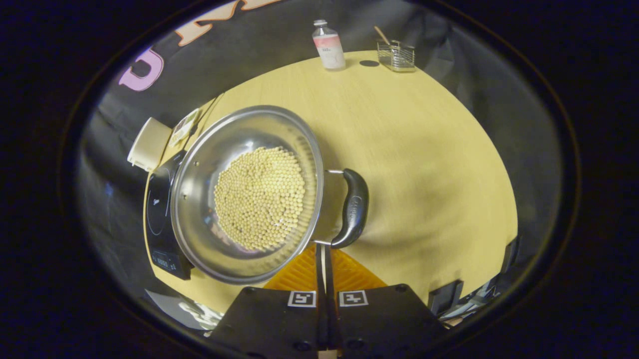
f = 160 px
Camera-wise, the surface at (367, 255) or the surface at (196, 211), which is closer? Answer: the surface at (367, 255)
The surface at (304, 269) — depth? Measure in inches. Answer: 3.9 in
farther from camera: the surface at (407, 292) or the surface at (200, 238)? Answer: the surface at (200, 238)
